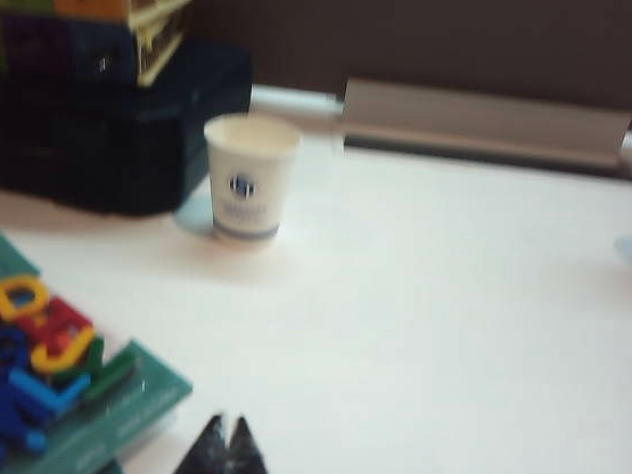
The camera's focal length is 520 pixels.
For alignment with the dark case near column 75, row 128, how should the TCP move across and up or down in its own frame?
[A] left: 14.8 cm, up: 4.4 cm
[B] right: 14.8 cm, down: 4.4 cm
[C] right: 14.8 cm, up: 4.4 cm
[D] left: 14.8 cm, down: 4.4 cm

D

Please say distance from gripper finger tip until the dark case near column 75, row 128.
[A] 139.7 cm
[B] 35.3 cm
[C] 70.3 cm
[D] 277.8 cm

B

